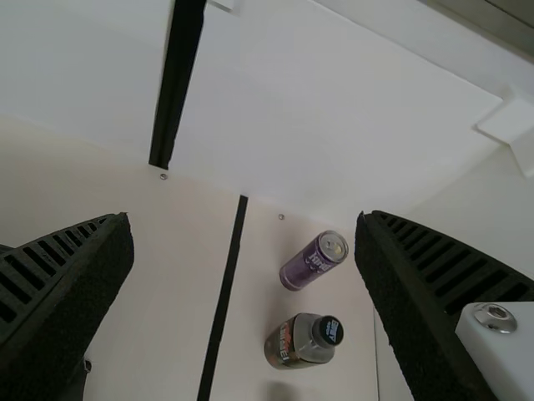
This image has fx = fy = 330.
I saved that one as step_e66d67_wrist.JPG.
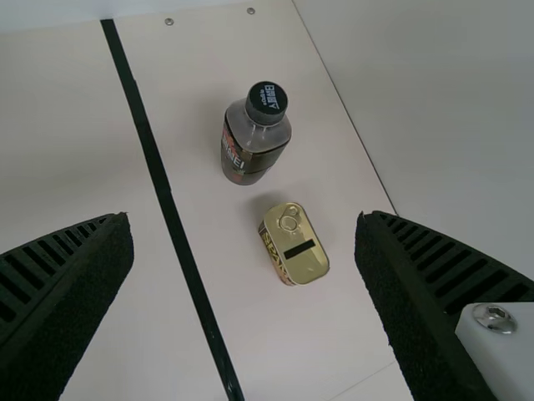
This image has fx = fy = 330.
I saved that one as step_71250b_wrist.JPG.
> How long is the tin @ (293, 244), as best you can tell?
It comes to about 9.9 cm.
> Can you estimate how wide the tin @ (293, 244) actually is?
Around 6.4 cm across.
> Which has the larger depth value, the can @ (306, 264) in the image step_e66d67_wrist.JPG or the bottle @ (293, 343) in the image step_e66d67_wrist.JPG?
The can is more distant.
